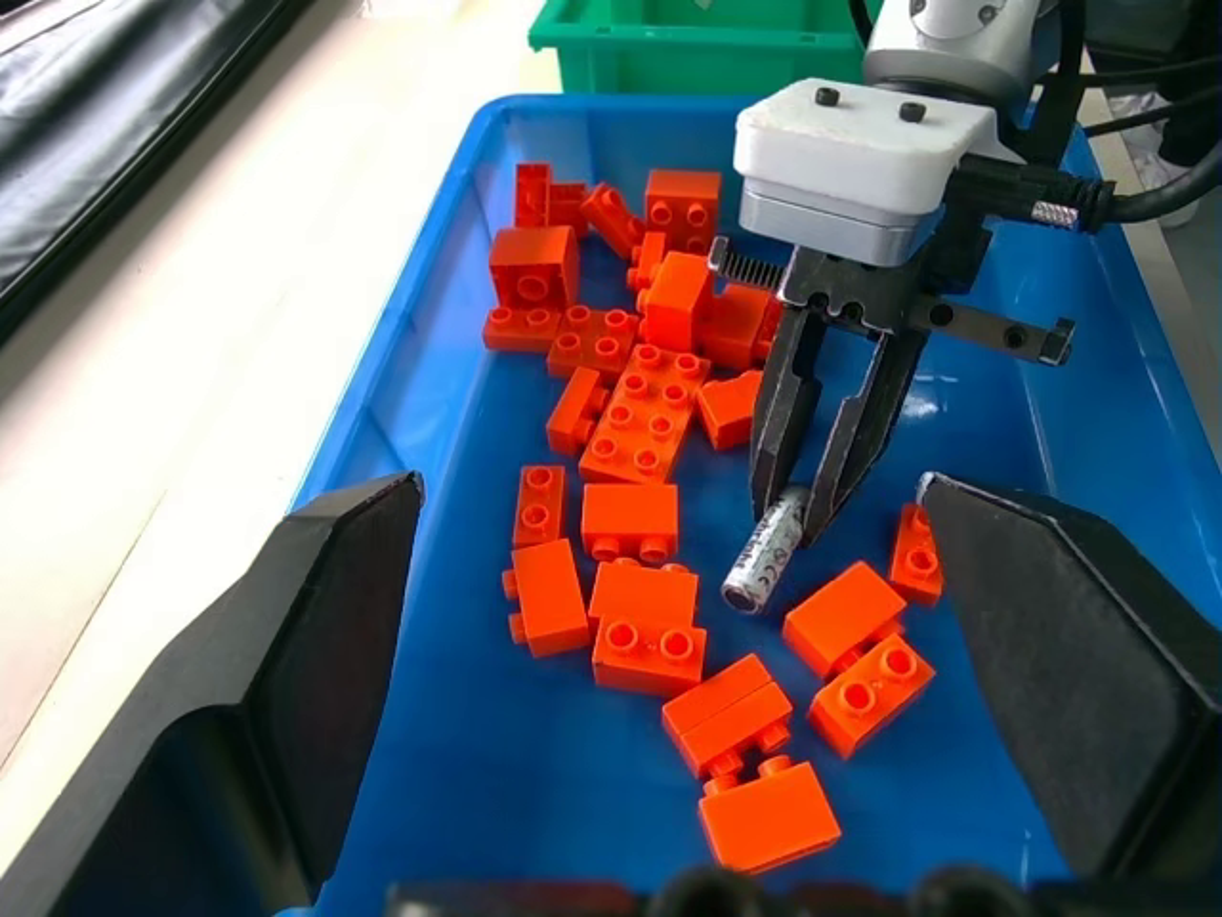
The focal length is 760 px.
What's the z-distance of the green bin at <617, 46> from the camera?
Somewhere near 0.300 meters.
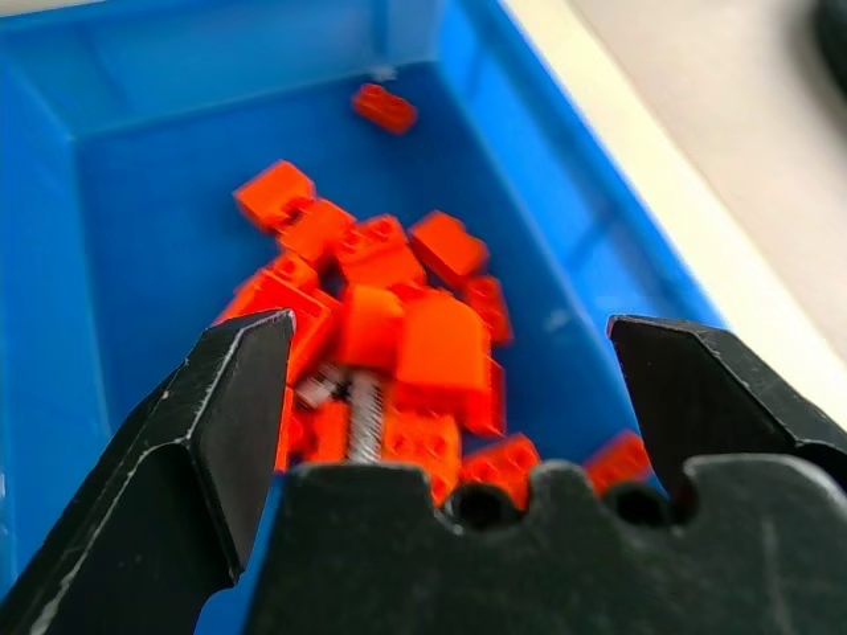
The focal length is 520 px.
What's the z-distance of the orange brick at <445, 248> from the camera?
Somewhere near 0.232 meters.
